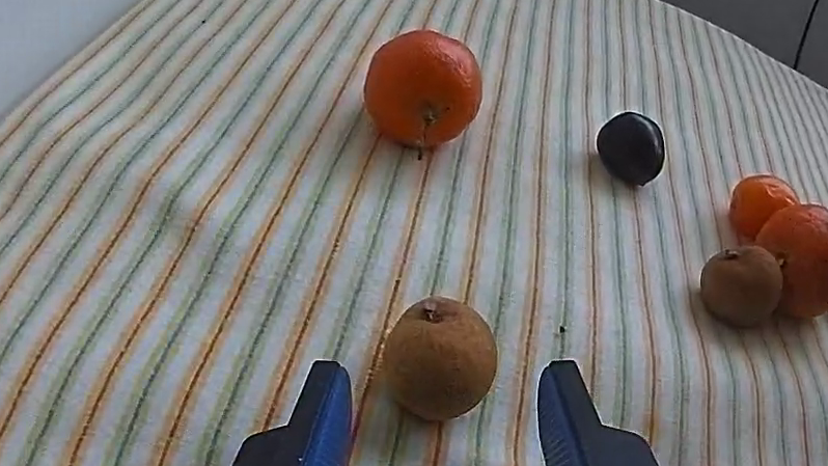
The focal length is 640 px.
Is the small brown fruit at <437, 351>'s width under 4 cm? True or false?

true

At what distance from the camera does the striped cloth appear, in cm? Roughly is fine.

14

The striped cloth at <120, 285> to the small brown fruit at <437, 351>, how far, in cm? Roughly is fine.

8

